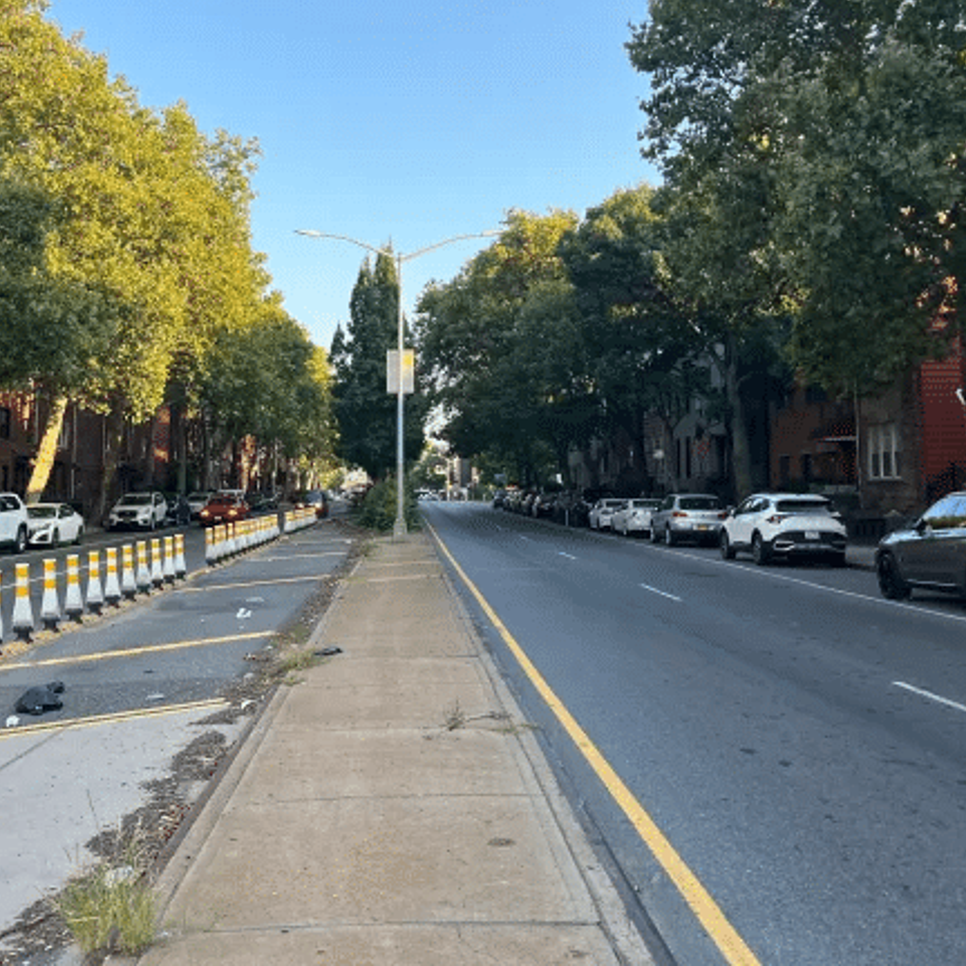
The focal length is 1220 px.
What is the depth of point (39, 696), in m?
9.438
